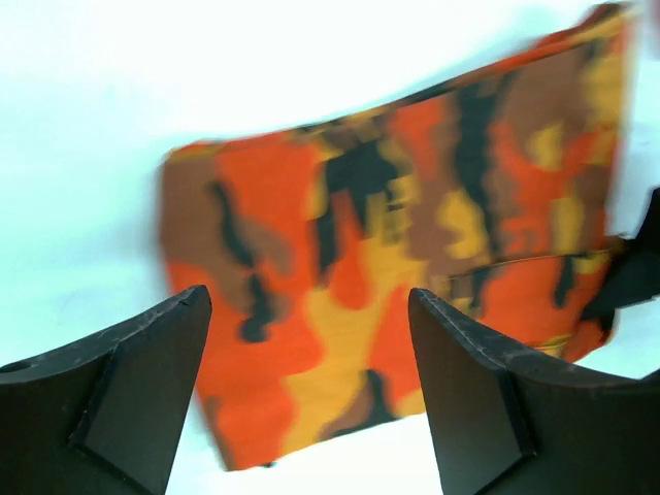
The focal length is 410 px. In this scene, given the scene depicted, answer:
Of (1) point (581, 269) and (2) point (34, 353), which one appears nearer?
(2) point (34, 353)

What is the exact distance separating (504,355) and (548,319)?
296 millimetres

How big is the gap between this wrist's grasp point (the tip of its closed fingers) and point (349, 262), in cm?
13.8

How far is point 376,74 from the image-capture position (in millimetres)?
306

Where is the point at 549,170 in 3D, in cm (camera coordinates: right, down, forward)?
(18.4, -6.5, 32.5)

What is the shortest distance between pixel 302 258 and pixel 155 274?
10.0cm

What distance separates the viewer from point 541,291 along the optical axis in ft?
1.09

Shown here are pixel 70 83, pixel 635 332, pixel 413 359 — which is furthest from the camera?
pixel 635 332

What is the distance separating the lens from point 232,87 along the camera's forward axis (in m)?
0.28

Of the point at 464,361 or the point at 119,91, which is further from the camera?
the point at 119,91

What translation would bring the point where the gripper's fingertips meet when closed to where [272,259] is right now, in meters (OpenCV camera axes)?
(-0.028, -0.012, 0.123)

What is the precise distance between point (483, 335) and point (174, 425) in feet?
0.29

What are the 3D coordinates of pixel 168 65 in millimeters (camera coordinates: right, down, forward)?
(-100, -122, 262)

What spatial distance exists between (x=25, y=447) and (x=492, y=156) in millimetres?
323

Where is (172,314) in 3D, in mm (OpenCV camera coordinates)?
(-43, 18, 116)

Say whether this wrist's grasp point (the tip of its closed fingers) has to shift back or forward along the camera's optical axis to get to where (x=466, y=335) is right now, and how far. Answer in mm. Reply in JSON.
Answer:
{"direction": "back", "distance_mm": 54}

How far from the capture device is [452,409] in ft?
0.32

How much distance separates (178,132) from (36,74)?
0.281ft

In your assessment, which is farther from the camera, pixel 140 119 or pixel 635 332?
pixel 635 332

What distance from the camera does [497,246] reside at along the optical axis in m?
0.32

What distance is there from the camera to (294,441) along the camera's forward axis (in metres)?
0.29

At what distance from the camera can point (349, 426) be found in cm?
30.0

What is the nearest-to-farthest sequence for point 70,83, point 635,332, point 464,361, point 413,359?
point 464,361 < point 70,83 < point 413,359 < point 635,332

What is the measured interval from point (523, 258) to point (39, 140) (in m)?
0.35

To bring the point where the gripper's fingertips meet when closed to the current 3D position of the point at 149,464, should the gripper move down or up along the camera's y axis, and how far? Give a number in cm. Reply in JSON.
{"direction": "down", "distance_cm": 3.6}

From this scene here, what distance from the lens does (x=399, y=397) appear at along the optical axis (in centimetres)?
30.4

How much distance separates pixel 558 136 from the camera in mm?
323
